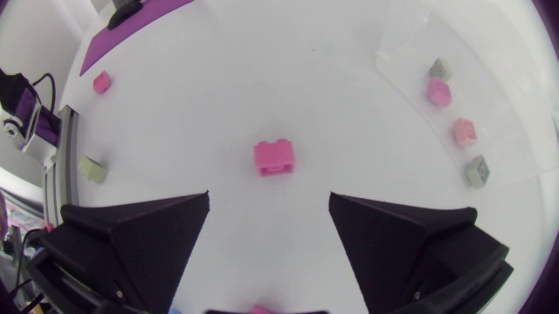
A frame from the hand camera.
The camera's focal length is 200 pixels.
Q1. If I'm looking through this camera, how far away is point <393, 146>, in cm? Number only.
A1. 18.6

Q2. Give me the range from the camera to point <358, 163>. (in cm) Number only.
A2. 18.2

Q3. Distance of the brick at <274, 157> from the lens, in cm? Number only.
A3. 15.6

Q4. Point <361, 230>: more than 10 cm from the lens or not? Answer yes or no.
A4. No.

